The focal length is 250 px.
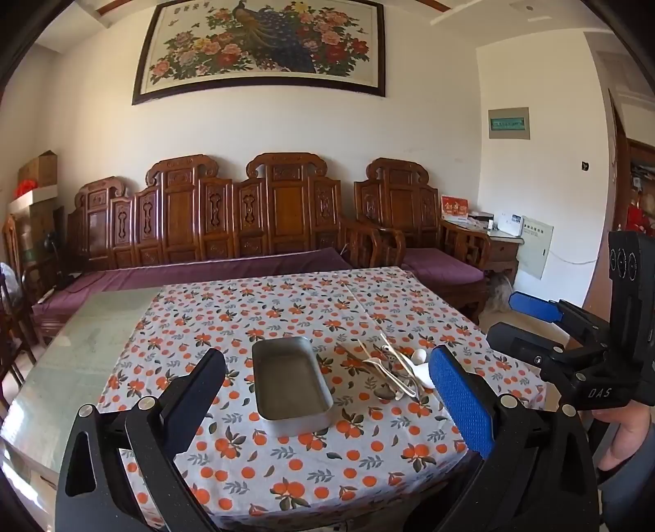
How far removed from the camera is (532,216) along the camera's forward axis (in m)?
1.435

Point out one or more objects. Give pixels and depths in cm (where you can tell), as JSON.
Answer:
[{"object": "glass-topped table", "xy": [78, 348]}, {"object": "white ceramic spoon", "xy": [422, 368], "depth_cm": 47.2}]

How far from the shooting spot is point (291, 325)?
2.169 feet

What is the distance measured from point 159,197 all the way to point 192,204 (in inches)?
9.82

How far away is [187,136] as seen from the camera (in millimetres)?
1272

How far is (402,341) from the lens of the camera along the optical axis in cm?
60.6

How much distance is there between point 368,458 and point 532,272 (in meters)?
1.965

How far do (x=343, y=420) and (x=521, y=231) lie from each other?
6.617ft

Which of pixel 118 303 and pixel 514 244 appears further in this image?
pixel 514 244

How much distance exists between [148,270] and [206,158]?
78.0cm

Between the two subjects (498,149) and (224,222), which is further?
(498,149)

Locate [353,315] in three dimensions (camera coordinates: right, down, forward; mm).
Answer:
(76, 106, 719)

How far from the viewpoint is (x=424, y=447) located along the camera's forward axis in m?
0.324

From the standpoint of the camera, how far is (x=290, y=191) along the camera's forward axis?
1528mm

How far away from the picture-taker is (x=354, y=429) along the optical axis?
0.372 metres

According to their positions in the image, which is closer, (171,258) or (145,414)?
(145,414)

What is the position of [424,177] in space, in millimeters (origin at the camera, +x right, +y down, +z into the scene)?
(753, -783, 1735)

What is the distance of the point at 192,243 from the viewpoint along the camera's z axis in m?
1.419
